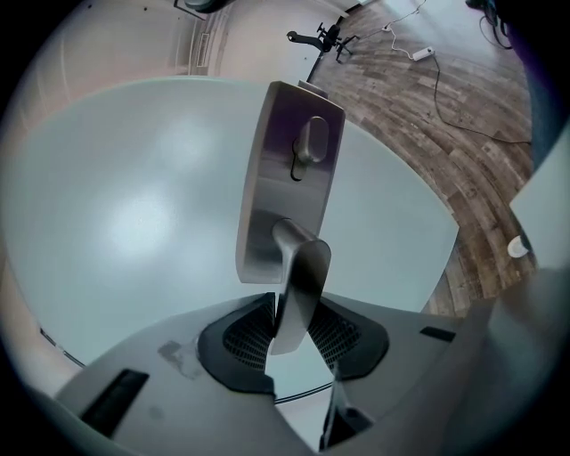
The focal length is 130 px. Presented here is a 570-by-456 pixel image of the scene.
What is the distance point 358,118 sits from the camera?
4.149 feet

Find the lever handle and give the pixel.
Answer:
(303, 276)

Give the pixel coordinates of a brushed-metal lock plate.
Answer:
(289, 177)
